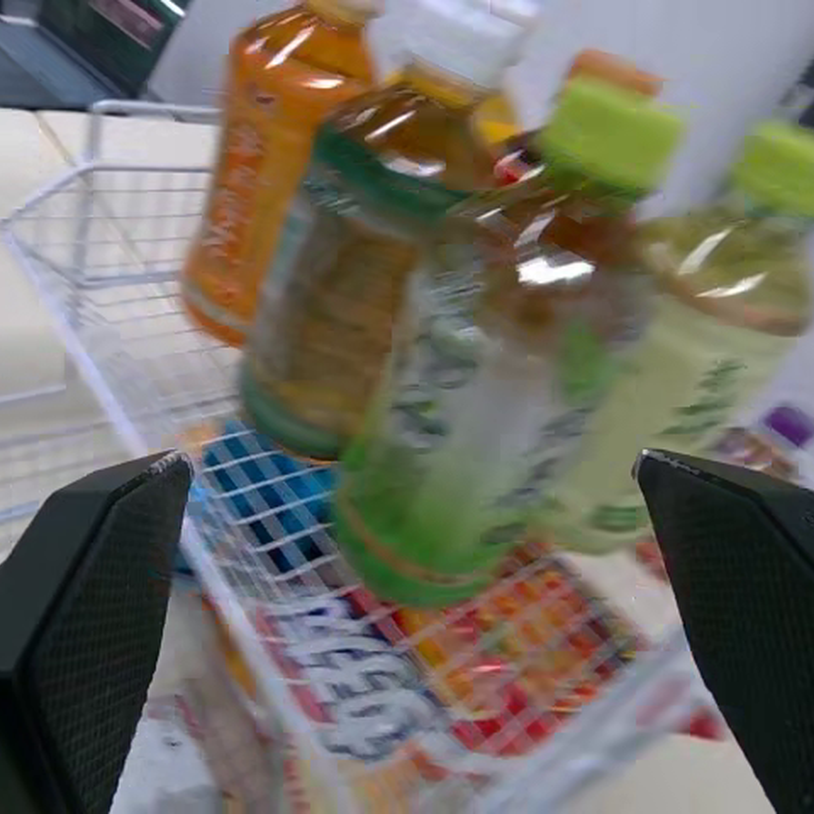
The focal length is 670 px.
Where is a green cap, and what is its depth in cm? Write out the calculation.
Pixel: (607, 131)
Edges: (554, 112), (670, 155)
Apparent size = sqrt((670 - 554)^2 + (155 - 112)^2) = 124 px
True size ≈ 2.6 cm
Depth = focal length * true size / apparent size = 670 * 2.6 / 124 = 14.0 cm
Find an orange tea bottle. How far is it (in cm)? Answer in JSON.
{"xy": [299, 63], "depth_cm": 21.0}
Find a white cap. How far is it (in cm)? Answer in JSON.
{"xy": [457, 34], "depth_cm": 16.9}
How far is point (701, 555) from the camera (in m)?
0.087
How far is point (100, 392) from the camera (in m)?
0.194
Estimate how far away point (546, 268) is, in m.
0.146
